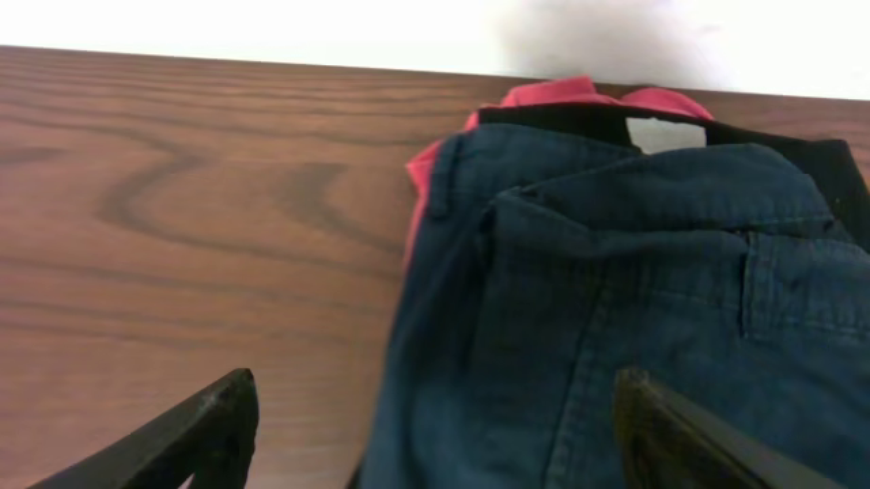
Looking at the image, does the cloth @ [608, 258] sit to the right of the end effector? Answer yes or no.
yes
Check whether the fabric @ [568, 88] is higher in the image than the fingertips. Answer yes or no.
Yes.
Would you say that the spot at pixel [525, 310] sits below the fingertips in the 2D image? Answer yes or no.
No.
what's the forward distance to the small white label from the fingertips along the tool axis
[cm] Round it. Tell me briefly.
That'd be 16 cm.
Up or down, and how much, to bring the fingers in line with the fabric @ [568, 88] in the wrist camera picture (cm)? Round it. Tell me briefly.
5 cm up in the wrist view.
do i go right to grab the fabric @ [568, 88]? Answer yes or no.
yes
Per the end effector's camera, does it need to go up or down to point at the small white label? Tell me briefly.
Direction: up.
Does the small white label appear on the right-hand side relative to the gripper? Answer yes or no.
yes
